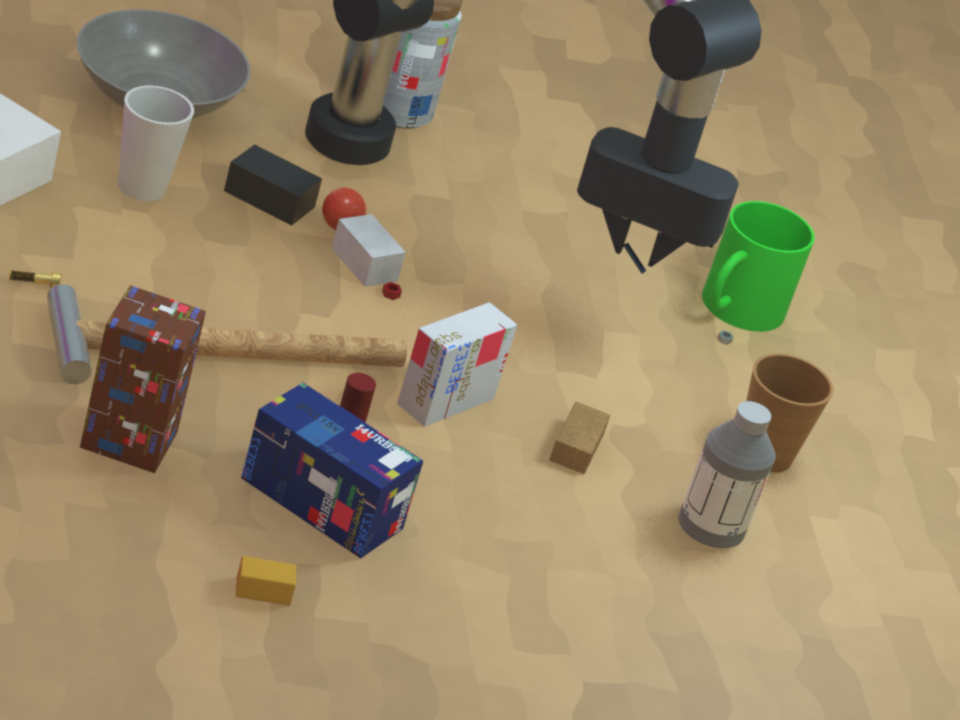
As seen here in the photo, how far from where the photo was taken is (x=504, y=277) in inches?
111.03

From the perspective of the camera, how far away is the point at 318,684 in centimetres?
229.2

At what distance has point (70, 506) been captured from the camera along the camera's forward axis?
7.841ft

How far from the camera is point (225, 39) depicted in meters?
2.96

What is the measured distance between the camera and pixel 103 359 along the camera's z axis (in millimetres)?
2398

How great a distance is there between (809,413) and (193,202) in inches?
24.77

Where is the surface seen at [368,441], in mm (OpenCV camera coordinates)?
(-93, 68, 2430)

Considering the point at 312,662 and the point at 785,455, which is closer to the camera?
the point at 312,662

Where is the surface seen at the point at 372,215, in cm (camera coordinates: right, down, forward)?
(-10.3, -13.8, 278.7)

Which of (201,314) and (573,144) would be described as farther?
(573,144)

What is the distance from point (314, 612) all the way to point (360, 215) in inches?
21.85

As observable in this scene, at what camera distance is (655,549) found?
8.319ft

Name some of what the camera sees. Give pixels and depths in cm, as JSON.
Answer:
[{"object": "mug", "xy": [757, 266], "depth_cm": 280.8}]

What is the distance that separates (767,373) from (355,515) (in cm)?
46.5

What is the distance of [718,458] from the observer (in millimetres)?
2512

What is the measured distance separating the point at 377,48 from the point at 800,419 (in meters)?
0.58

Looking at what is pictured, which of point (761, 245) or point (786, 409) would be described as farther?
point (761, 245)

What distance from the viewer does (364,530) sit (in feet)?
7.91
